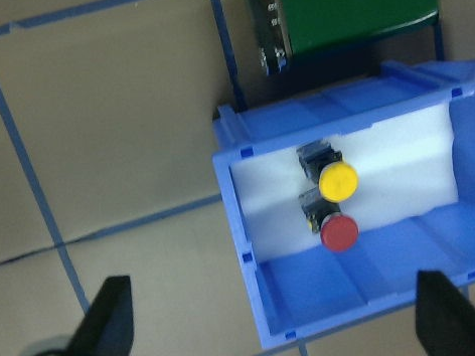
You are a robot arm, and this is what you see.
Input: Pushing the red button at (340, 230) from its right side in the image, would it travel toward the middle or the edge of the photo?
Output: the middle
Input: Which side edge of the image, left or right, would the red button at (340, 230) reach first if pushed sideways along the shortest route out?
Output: right
